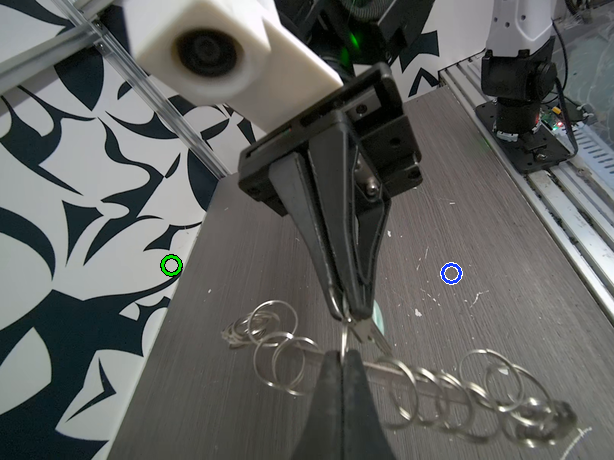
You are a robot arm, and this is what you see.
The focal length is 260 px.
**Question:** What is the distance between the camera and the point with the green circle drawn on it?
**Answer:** 68.5 cm.

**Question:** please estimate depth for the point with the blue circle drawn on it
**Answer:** 34.2 cm.

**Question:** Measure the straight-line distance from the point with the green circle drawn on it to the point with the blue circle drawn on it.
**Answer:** 63.2 cm.

